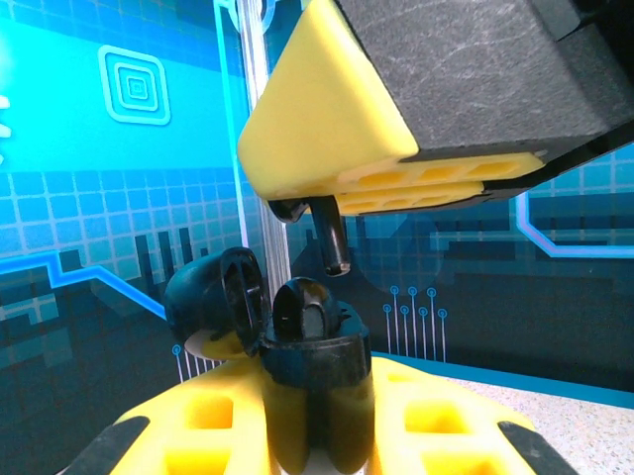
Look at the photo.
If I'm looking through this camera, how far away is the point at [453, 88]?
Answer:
around 6.6 centimetres
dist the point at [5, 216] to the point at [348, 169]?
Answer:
around 56.6 centimetres
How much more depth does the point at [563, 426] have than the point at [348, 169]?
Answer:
around 43.3 centimetres
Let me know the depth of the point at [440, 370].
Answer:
around 69.4 centimetres
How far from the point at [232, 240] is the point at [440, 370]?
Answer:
around 47.2 centimetres
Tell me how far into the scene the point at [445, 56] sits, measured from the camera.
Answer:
around 6.6 centimetres
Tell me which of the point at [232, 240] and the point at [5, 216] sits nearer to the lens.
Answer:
the point at [5, 216]
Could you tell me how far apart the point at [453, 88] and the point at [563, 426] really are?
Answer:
around 59.8 centimetres
